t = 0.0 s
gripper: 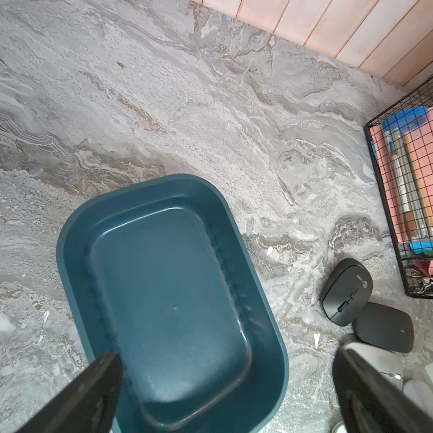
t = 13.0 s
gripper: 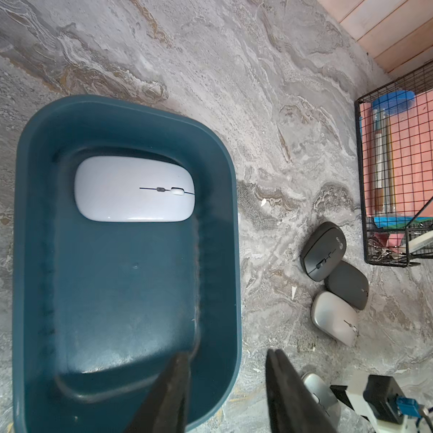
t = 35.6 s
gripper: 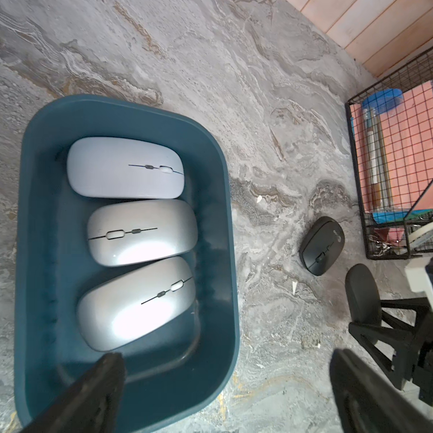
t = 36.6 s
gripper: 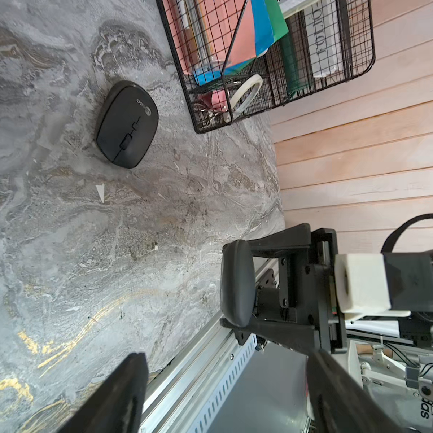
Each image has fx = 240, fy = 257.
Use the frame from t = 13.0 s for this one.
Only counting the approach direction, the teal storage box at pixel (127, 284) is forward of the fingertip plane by 12.3 centimeters.
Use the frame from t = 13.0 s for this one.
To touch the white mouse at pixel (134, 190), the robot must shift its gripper 8.6 centimeters left, 1.1 centimeters up and 15.0 centimeters forward.
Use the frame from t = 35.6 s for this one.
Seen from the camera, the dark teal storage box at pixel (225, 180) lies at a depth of 24.5 centimeters.
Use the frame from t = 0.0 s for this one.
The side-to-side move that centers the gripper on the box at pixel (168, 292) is 6.8 centimeters left.
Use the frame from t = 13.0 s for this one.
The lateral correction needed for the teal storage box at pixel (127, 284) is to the left.
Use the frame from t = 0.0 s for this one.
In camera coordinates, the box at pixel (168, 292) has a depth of 28.3 centimeters.
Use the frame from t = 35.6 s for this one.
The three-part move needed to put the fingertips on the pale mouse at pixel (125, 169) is 9.9 centimeters left, 2.3 centimeters up and 17.1 centimeters forward.
